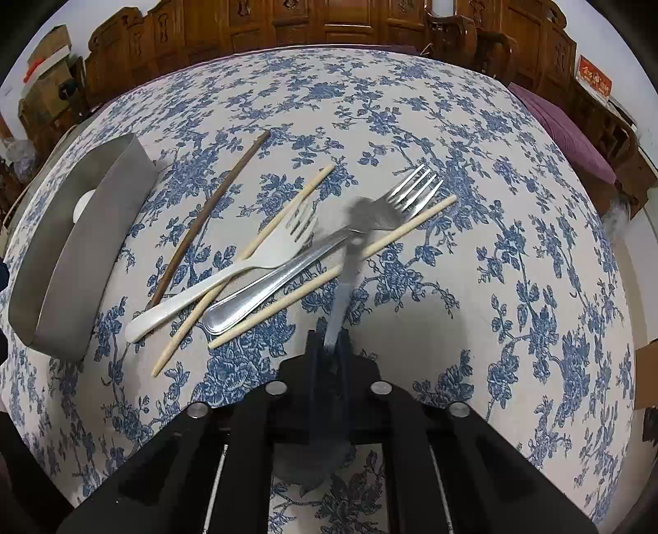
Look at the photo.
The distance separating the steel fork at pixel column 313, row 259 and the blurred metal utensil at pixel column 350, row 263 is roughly 22 millimetres.
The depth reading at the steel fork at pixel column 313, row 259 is 151 millimetres.
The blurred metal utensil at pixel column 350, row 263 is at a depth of 147 millimetres.
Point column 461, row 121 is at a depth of 227 millimetres.
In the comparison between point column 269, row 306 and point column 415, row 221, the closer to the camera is point column 269, row 306.
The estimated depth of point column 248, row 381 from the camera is 122 millimetres.
